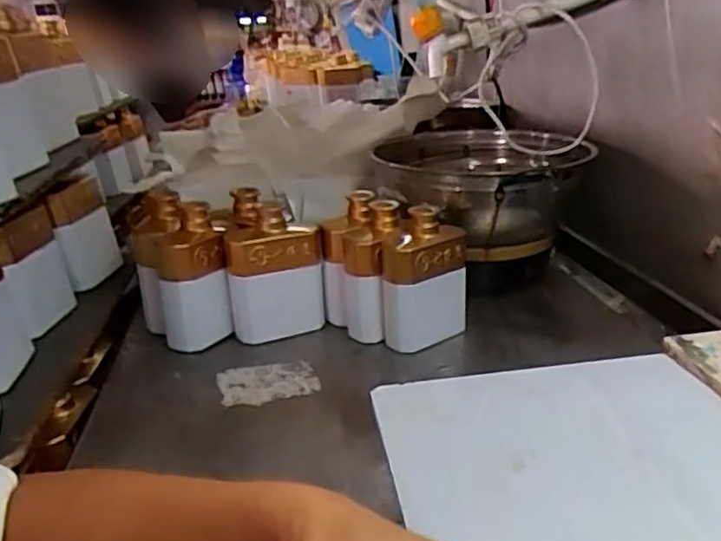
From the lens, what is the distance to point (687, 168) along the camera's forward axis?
78.0 centimetres

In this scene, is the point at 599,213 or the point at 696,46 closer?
the point at 696,46

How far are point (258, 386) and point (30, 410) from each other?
225mm

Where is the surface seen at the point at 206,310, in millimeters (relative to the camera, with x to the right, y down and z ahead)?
(-186, 53, 826)

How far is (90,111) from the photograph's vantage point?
1619mm

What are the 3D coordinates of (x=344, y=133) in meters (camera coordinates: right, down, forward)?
(-0.021, -0.209, 1.039)

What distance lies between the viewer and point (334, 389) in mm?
722

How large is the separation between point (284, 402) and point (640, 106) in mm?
588

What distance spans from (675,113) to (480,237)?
0.29 metres

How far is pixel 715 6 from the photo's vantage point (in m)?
0.68

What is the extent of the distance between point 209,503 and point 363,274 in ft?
1.73

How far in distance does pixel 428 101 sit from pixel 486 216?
0.31m

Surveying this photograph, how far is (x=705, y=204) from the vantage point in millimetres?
763

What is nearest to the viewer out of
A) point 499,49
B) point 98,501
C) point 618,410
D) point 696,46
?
point 98,501

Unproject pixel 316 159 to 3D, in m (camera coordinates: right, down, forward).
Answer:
(-0.067, -0.175, 1.077)

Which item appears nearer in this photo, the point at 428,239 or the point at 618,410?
the point at 618,410

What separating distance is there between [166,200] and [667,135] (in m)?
0.65

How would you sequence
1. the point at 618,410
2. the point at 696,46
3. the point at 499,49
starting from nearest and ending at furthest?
the point at 618,410
the point at 696,46
the point at 499,49

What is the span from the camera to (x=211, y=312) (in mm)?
829

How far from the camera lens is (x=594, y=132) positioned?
2.938ft

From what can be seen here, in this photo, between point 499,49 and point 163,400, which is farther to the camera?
point 499,49

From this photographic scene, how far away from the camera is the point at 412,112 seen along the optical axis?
1.03 meters

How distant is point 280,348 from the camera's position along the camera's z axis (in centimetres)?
84.3
